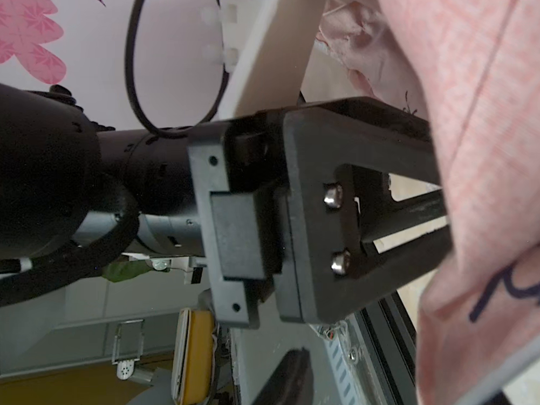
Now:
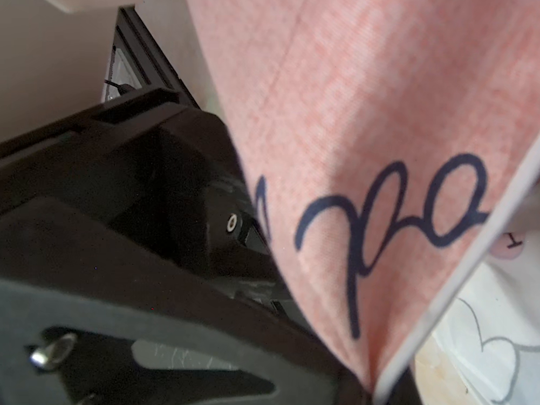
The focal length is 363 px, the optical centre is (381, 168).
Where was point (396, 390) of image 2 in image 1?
on the gripper
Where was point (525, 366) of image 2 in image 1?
out of view
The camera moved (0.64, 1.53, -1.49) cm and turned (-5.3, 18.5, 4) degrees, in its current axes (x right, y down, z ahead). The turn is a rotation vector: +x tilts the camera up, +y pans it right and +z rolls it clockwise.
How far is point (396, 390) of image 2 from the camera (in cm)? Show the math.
Match in image 1: it moves with the camera, so can't triangulate
Depth ≈ 7.8 cm
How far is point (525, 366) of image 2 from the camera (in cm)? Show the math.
Match in image 1: out of view, so can't triangulate
Depth ≈ 13.6 cm
